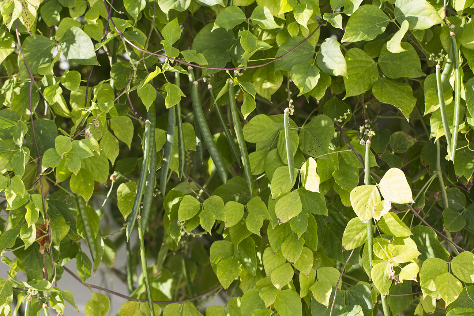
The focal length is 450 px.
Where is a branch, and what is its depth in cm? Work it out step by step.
Location: (139, 300)
Edges: (64, 269), (220, 287)
Size in pixels = √((220 − 64)² + (287 − 269)²) = 157 px
Actual size ≈ 25.7 cm
Distance = focal length × actual size / size in pixels = 450 × 25.7 / 157 = 73.7 cm
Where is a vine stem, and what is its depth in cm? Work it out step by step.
Location: (38, 155)
Edges: (14, 22), (55, 285)
Size in pixels = √((55 − 14)² + (285 − 22)²) = 266 px
Actual size ≈ 37.5 cm
Distance = focal length × actual size / size in pixels = 450 × 37.5 / 266 = 63.4 cm
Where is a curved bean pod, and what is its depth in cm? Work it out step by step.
Location: (150, 169)
Edges: (144, 229), (154, 103)
Size in pixels = √((154 − 144)² + (229 − 103)²) = 126 px
Actual size ≈ 17.9 cm
Distance = focal length × actual size / size in pixels = 450 × 17.9 / 126 = 63.9 cm
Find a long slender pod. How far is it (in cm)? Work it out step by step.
Location: (456, 94)
Edges: (453, 32), (453, 161)
Size in pixels = 161 − 32 = 129 px
Actual size ≈ 16.0 cm
Distance = focal length × actual size / size in pixels = 450 × 16.0 / 129 = 55.8 cm
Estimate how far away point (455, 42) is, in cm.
56.7
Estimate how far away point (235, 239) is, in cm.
65.1
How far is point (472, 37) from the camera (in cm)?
55.9
